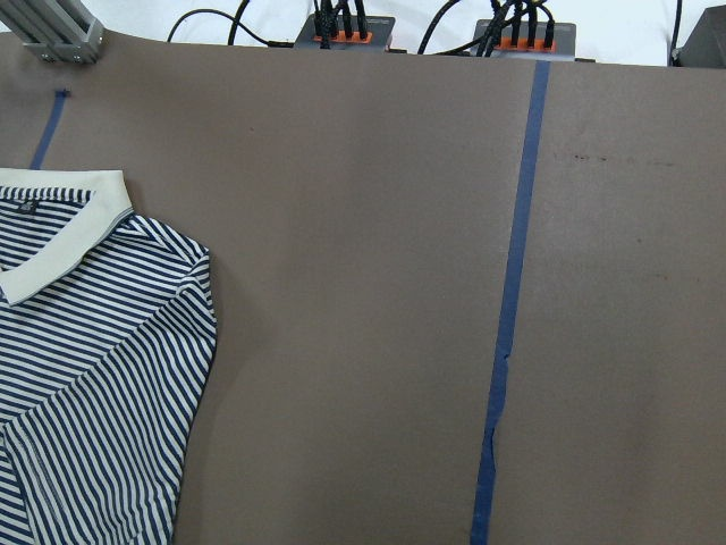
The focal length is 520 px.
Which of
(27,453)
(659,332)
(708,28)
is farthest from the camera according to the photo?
(708,28)

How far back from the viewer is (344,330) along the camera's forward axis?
361mm

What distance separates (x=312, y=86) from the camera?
1.385 ft

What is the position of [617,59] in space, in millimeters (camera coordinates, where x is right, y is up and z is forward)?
(239, 200, 495)

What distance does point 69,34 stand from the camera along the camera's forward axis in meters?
0.429

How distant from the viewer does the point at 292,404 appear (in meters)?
0.353

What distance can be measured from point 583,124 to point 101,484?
41.9 cm

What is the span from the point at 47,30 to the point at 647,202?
1.575ft

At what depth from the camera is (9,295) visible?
0.394 meters

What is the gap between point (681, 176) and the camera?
0.352 meters

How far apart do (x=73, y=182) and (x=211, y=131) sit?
0.119 metres

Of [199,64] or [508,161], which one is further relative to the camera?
[199,64]

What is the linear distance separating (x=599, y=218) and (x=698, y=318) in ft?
0.282

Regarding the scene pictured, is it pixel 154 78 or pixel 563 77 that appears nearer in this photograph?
pixel 563 77

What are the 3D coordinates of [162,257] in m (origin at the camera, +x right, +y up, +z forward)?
(-0.152, 0.010, 0.397)

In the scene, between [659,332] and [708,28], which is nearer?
[659,332]

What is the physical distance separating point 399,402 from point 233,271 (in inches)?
6.11

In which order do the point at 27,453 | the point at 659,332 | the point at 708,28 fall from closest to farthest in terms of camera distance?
the point at 659,332 < the point at 27,453 < the point at 708,28

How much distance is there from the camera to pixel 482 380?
0.336 m

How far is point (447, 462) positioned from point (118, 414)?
0.753 feet

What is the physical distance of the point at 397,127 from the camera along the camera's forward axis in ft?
1.310

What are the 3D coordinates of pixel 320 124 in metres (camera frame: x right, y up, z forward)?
(-0.035, 0.115, 0.411)

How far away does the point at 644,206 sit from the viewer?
351 millimetres
